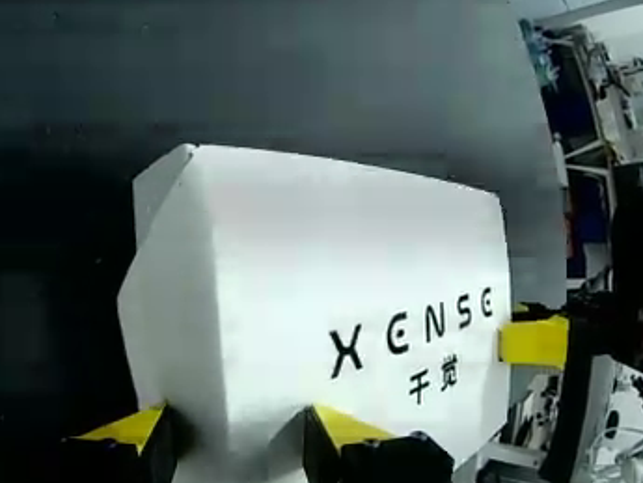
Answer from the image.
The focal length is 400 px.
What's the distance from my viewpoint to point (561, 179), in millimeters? About 3437 mm
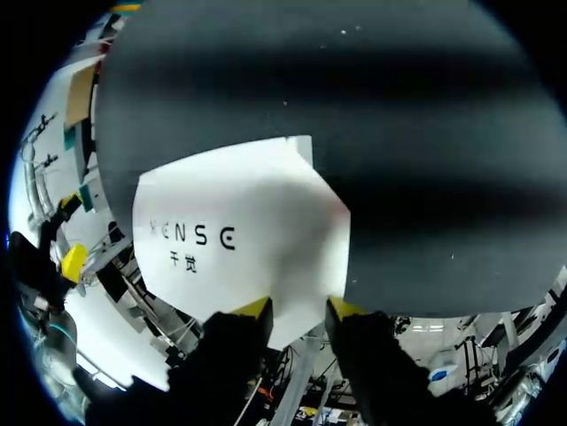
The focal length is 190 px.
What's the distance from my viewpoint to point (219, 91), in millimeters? About 127 mm
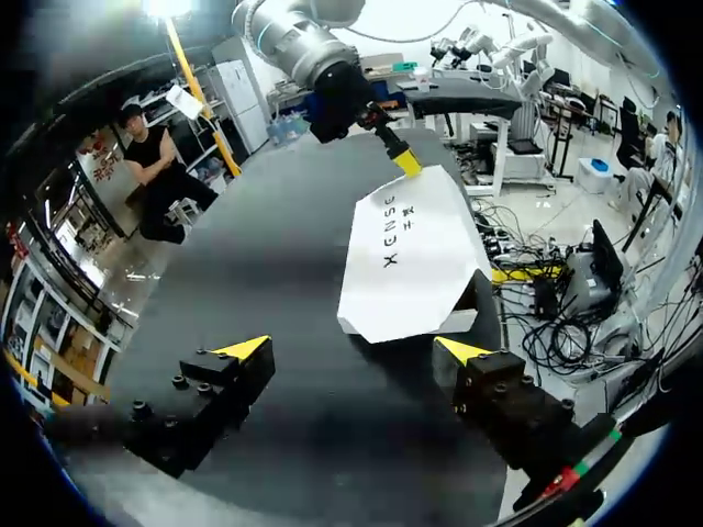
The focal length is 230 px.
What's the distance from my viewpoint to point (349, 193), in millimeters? About 444 mm
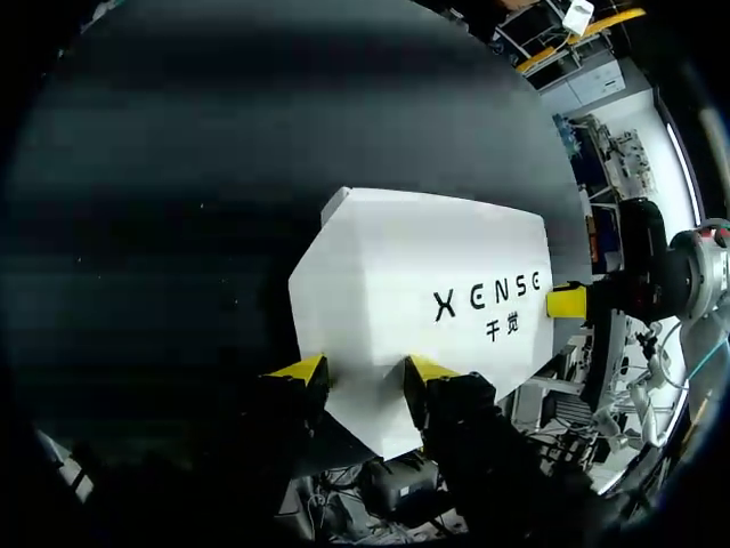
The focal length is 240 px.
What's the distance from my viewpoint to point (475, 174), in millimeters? About 206 mm
